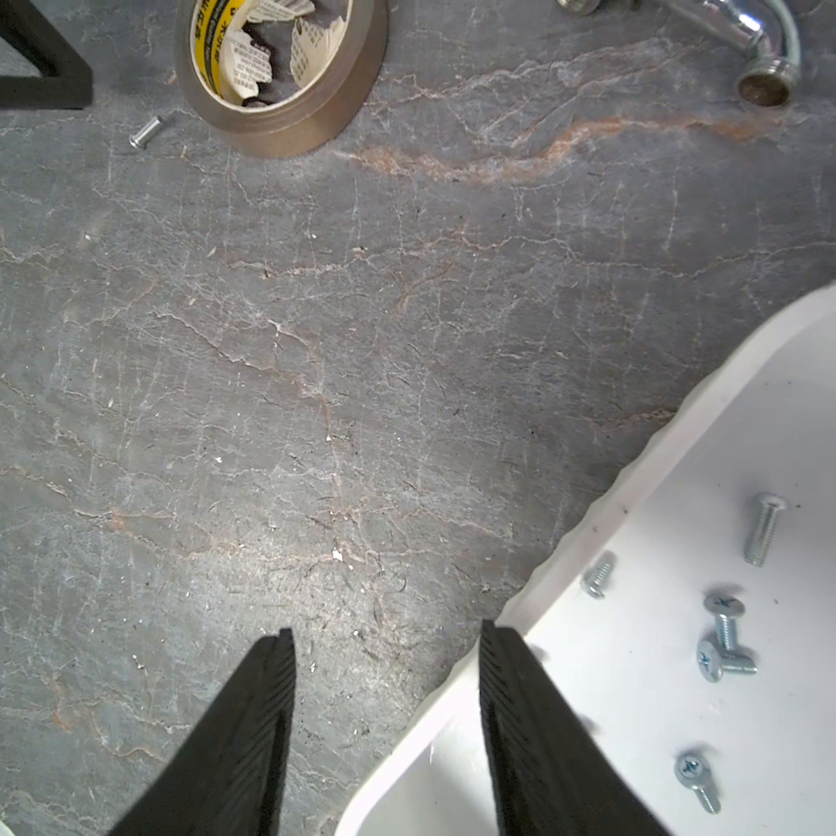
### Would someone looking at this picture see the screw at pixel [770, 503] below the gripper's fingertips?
No

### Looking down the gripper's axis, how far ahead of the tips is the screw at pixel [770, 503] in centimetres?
6.7 cm

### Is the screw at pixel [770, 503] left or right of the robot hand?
Right

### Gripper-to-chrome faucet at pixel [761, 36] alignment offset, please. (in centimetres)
12.6 cm to the right / 12.1 cm up

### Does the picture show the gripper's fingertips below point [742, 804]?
No

